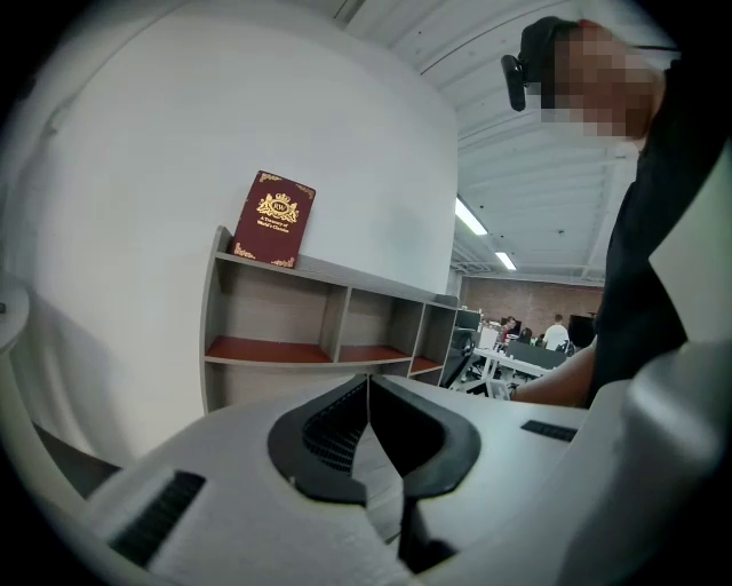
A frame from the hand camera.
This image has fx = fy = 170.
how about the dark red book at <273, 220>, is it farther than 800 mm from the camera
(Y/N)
N

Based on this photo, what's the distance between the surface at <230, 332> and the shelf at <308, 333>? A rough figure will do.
approximately 226 mm

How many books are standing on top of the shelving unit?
There is one book on top of the shelving unit.

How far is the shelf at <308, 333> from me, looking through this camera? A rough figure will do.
approximately 518 mm

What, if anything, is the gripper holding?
The gripper is not holding anything.

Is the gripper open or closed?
It is closed.

